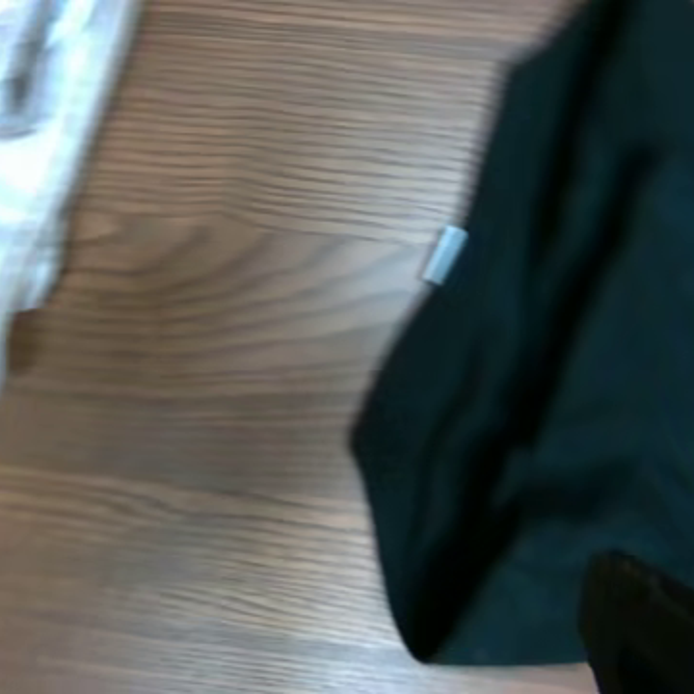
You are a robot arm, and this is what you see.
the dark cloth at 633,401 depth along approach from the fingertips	16.8 cm
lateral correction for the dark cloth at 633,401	Right
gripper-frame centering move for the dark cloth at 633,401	15.5 cm to the right and 7.1 cm down
